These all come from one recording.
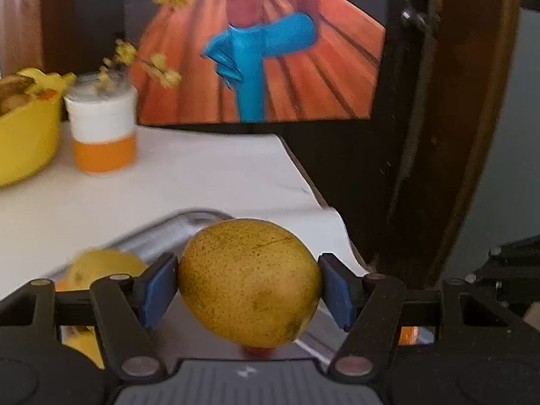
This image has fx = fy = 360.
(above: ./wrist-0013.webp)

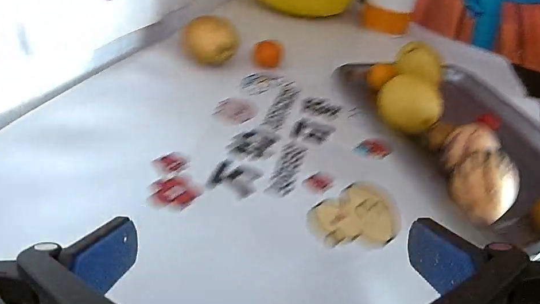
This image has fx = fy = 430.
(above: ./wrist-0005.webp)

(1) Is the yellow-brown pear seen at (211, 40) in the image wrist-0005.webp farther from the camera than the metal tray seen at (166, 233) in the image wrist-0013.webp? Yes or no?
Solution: yes
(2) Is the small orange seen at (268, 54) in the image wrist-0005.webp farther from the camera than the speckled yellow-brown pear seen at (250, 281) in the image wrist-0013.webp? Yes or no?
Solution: yes
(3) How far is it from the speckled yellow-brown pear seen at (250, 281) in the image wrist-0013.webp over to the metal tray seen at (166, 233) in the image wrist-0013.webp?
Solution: around 0.185 m
